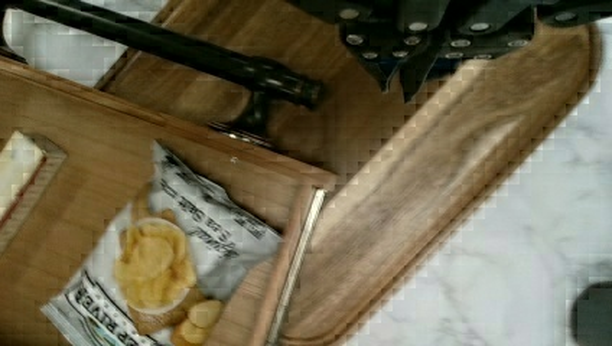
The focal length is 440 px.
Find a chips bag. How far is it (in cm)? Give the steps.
Position in the image: (184, 242)
Edges: (104, 235), (219, 316)
Apparent size = √((219 − 104)² + (316 − 235)²) = 141 px
Actual size ≈ 11.3 cm
Depth = focal length × actual size / apparent size = 440 × 11.3 / 141 = 35.3 cm
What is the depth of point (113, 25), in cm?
33.8
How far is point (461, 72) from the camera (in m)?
0.368
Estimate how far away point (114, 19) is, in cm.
33.9
